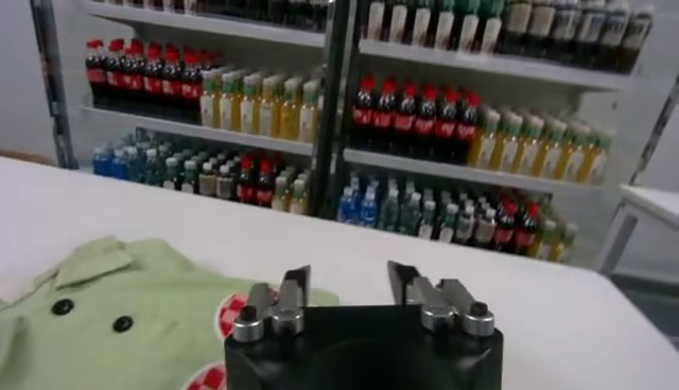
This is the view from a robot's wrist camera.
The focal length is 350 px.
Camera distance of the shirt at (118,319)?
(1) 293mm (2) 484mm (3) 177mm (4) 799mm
(1)
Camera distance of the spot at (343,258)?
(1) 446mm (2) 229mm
(1)
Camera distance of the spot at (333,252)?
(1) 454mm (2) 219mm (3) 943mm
(1)
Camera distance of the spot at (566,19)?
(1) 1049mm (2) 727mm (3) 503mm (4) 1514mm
(1)
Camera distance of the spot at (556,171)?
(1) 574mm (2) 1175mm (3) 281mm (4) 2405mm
(2)
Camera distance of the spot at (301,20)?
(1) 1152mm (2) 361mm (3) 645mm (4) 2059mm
(1)
